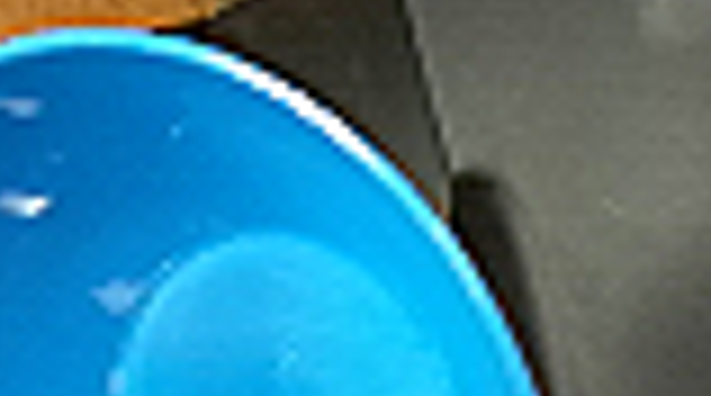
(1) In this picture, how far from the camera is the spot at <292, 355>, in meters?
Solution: Its depth is about 0.186 m.
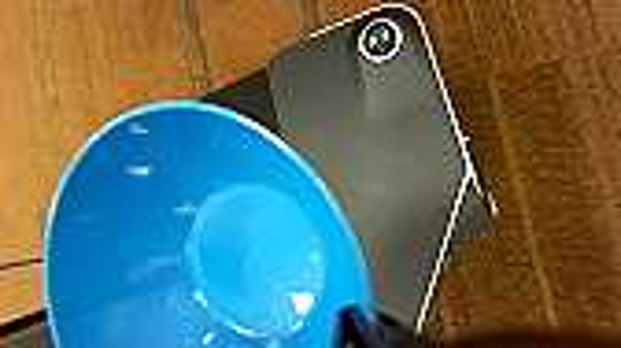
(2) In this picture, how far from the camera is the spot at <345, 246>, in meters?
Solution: Its depth is about 0.138 m.
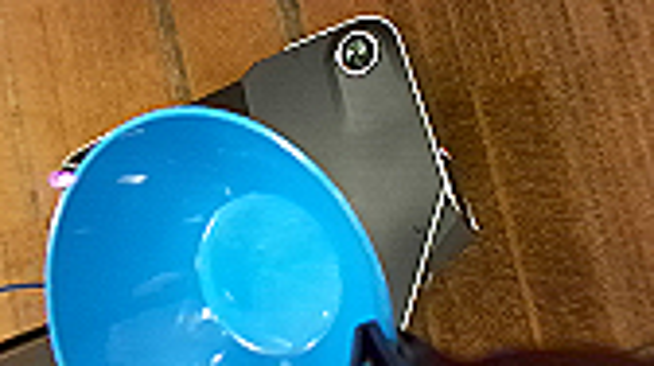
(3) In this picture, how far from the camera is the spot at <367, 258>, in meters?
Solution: Its depth is about 0.132 m.
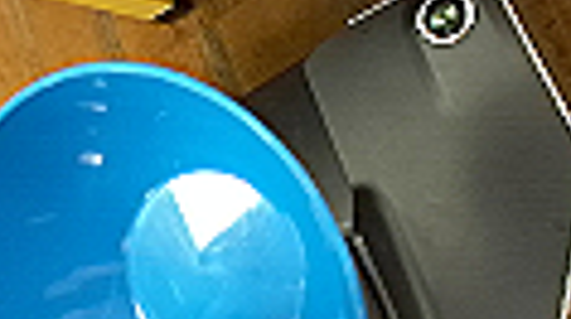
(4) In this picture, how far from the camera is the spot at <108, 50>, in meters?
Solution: Its depth is about 1.107 m.
